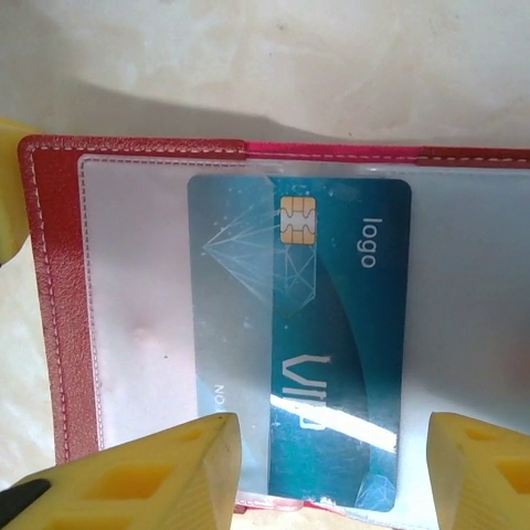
As a diptych made by cutting this image in two, which panel omits the part of the red card holder at (x=50, y=159), right or left?
Right
If you guide a person facing the camera toward the red card holder at (x=50, y=159) by clock directions, with 12 straight ahead, is it closer to 9 o'clock or 3 o'clock?
3 o'clock
